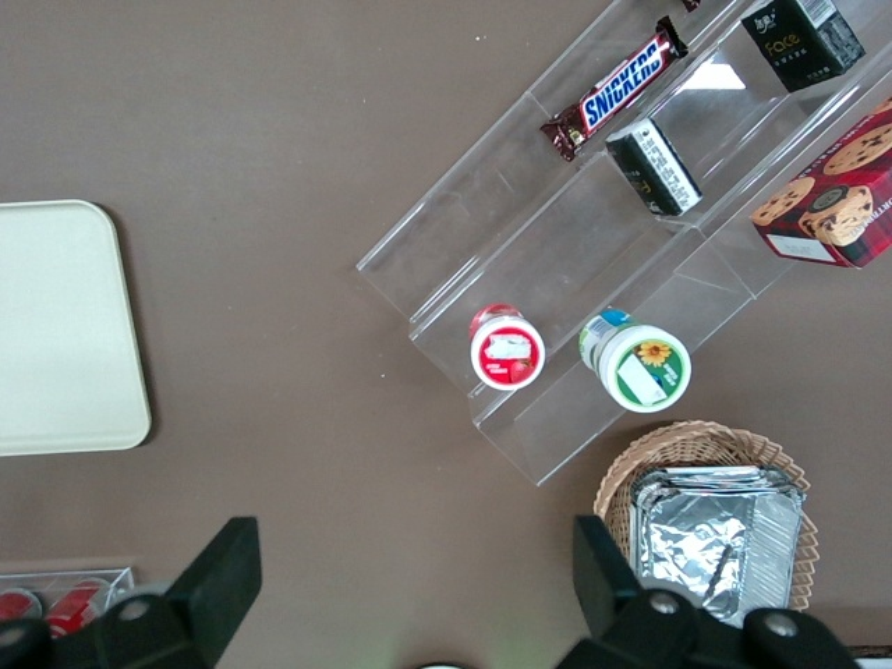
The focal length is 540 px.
lateral and vertical fingertip move to the red-lidded gum bottle near x=503, y=350: Right by 46mm / up by 11mm
fingertip-to-green gum near x=637, y=363 distance: 224mm
the red-lidded gum bottle near x=503, y=350 forward offset from fingertips along the gripper's pointing direction: 247mm
